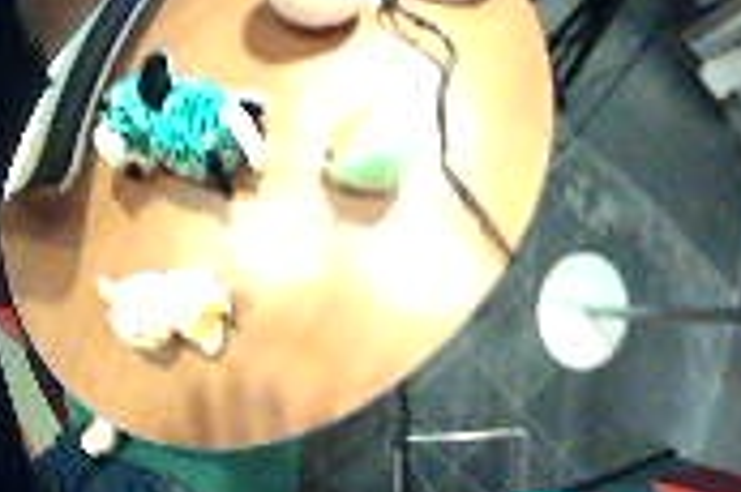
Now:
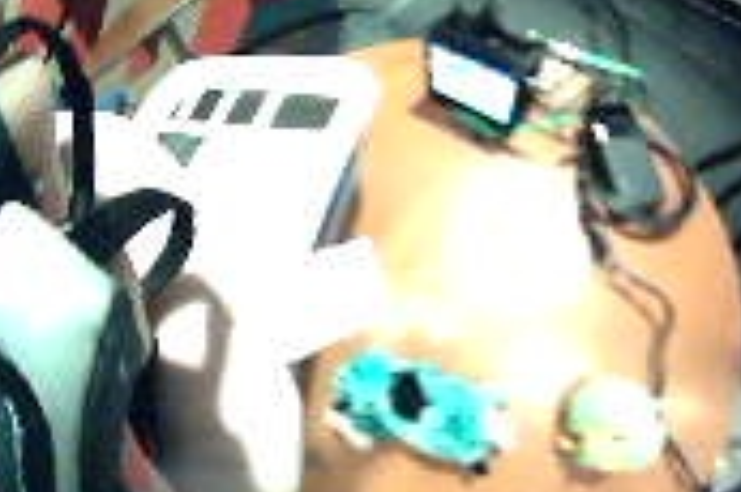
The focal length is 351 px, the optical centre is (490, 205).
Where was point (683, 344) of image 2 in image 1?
[476, 93]
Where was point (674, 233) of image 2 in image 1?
[473, 1]
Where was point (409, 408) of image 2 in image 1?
[154, 94]
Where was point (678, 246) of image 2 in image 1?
[478, 13]
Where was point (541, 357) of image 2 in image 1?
[315, 85]
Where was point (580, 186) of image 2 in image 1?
out of view
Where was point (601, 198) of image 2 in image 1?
out of view
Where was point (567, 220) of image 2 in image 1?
out of view
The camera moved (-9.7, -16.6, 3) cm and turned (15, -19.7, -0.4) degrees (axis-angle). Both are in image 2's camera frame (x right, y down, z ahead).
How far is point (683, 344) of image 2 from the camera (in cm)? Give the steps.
Same point in image 1: (476, 93)
Lens distortion: too large to triangulate
Depth ≈ 31.2 cm
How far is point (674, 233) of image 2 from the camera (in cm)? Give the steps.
Same point in image 1: (473, 1)
Lens distortion: too large to triangulate
Depth ≈ 36.7 cm
